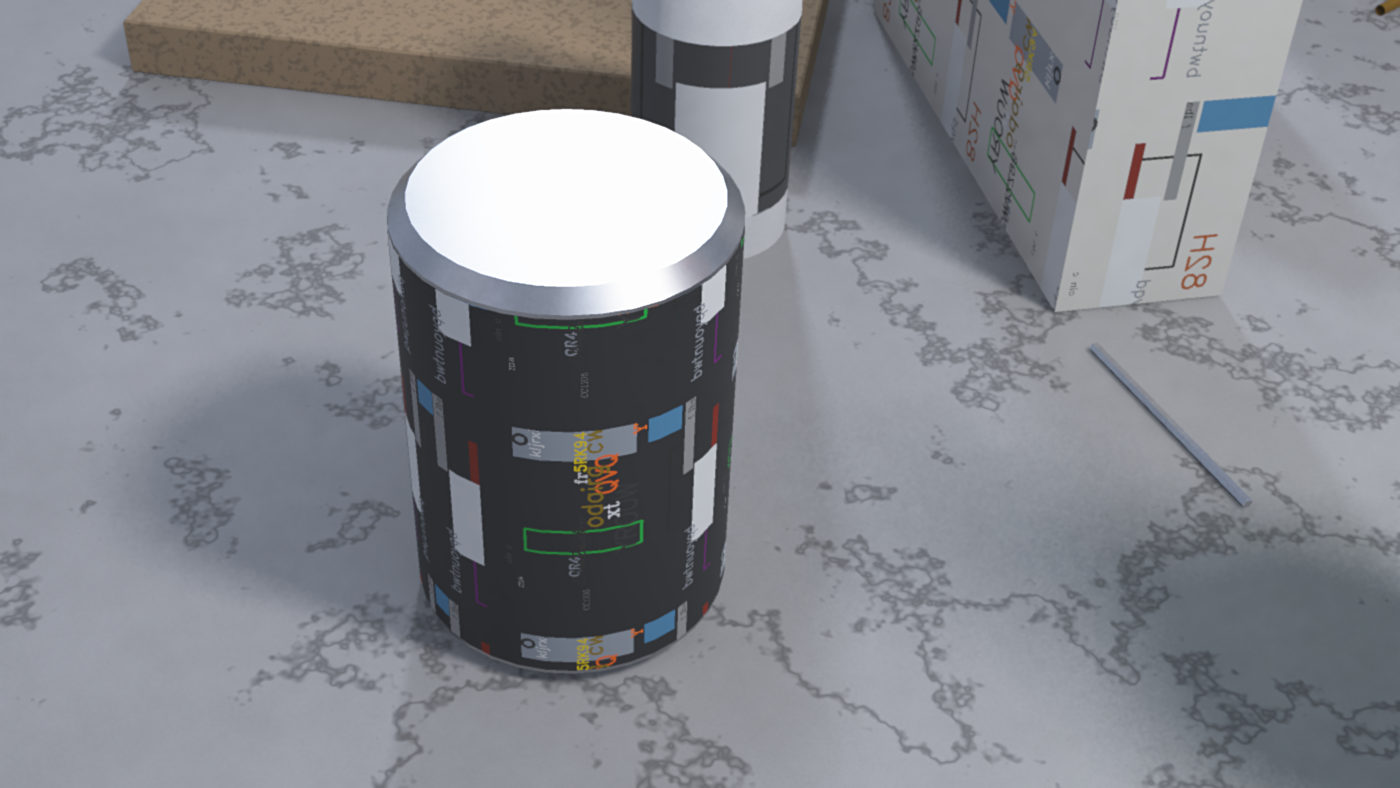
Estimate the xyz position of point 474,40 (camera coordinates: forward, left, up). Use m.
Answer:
(0.596, 0.076, 0.120)

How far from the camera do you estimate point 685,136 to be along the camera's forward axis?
508mm

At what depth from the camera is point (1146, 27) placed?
0.463 metres

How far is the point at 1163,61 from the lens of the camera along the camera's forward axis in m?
0.471

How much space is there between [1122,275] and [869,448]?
103 mm

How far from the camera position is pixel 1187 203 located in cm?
50.4

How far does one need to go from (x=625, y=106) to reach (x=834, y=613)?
229mm

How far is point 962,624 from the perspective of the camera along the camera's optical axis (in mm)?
422

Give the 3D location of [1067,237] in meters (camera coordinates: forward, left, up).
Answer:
(0.505, -0.106, 0.045)

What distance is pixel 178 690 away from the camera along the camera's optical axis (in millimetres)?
398

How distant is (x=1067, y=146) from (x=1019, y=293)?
5.1 cm

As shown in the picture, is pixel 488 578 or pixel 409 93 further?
pixel 409 93

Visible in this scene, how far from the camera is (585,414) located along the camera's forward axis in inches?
13.87

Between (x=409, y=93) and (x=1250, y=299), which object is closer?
(x=1250, y=299)

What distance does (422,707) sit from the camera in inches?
15.62

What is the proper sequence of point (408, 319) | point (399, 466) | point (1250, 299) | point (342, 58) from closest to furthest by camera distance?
1. point (408, 319)
2. point (399, 466)
3. point (1250, 299)
4. point (342, 58)

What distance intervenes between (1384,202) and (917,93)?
0.524 feet
